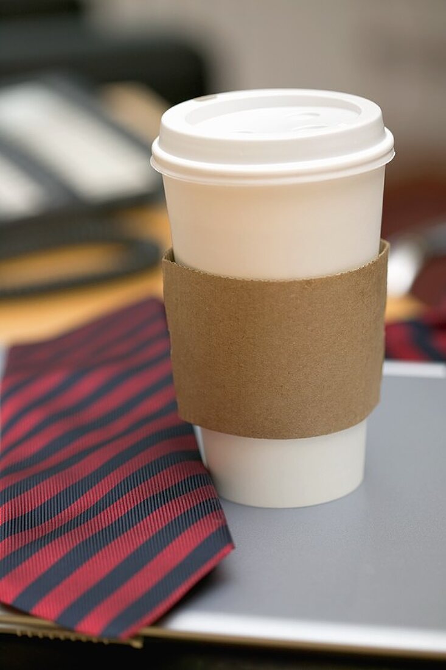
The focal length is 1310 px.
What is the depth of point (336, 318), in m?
0.505
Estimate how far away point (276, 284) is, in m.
0.494
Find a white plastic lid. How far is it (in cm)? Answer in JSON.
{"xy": [272, 136], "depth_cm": 47.1}
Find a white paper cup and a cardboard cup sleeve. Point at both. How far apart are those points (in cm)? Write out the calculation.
White paper cup: pixel (275, 230), depth ~ 48.6 cm
Cardboard cup sleeve: pixel (277, 349), depth ~ 50.6 cm
Offset in the image plane ~ 4.4 cm
Depth offset = 50.6 - 48.6 = 2.0 cm
Total distance = sqrt(offset in the image plane**2 + depth offset**2) = sqrt(4.4**2 + 2.0**2) = 4.8 cm
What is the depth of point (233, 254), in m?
0.496
